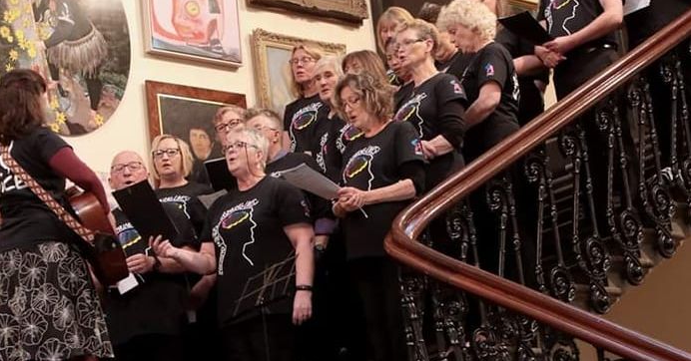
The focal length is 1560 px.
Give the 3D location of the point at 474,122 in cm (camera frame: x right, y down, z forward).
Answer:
(55, -25, 671)

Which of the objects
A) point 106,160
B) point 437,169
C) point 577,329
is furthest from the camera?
point 106,160

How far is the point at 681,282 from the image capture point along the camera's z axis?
8.46 meters

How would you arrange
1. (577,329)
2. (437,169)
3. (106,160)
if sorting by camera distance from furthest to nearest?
(106,160) → (437,169) → (577,329)

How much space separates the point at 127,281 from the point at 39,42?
87.6 inches

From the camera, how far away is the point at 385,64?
882 cm

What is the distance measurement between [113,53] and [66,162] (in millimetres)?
2987

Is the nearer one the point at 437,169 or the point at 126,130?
the point at 437,169

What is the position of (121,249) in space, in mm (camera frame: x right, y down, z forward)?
(-807, 250, 5623)

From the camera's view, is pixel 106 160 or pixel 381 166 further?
pixel 106 160

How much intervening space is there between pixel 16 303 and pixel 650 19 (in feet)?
11.1

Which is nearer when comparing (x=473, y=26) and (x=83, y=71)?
(x=473, y=26)

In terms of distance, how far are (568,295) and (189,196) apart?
179cm

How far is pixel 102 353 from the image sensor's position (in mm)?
5528

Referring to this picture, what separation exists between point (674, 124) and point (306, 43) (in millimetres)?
2902

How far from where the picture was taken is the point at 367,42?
31.4 feet

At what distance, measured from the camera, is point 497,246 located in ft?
21.1

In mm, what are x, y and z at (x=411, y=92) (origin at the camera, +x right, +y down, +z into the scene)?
(283, -377, 6675)

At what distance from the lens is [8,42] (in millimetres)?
8098

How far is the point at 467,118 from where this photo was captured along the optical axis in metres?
6.69

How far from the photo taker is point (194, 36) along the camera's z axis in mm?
8808

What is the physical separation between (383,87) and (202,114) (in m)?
2.39

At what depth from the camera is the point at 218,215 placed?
6535 mm
